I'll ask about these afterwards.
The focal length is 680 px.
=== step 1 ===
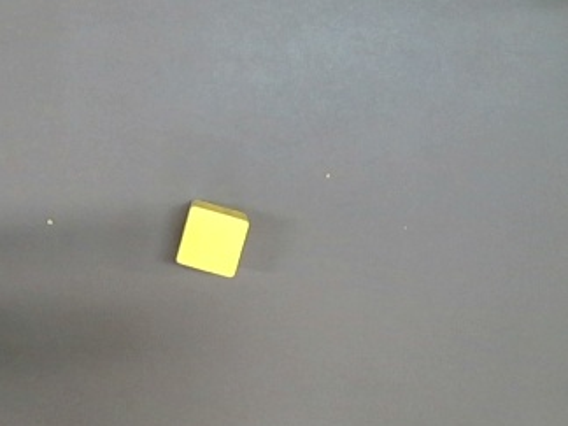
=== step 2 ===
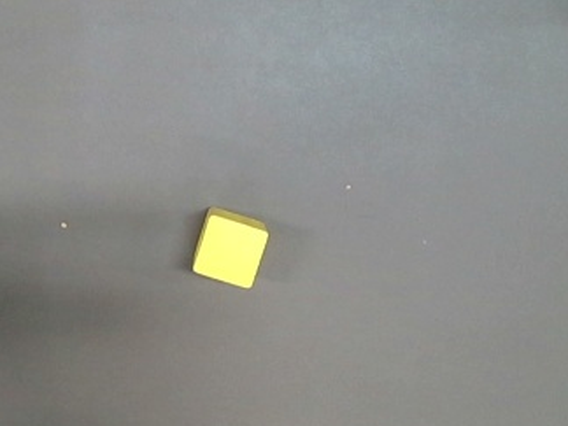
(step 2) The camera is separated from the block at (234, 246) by 55.0 centimeters.
